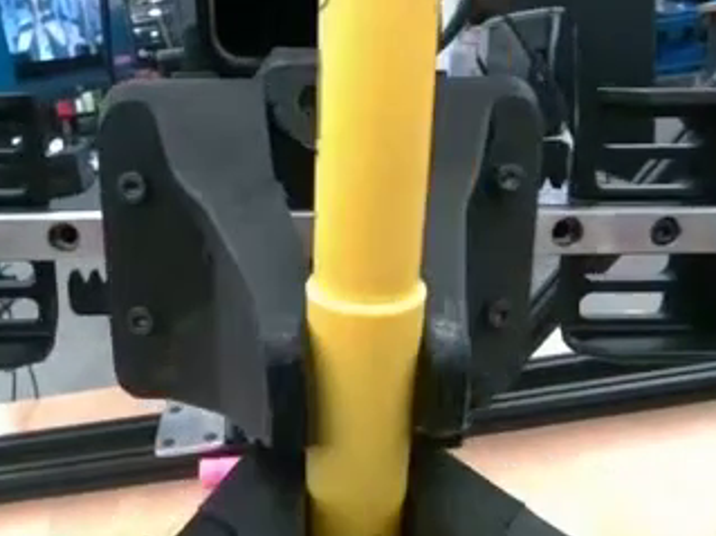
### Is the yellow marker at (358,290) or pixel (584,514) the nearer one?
The yellow marker at (358,290), I think.

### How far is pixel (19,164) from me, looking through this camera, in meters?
0.150 meters or so.

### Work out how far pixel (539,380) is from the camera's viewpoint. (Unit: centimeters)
Approximately 55.7 centimeters.

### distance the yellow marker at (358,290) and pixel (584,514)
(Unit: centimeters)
Around 40.2 centimeters, point to point.

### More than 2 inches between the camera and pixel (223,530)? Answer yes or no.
Yes

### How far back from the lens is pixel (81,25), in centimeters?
It's 109.1 centimeters away.

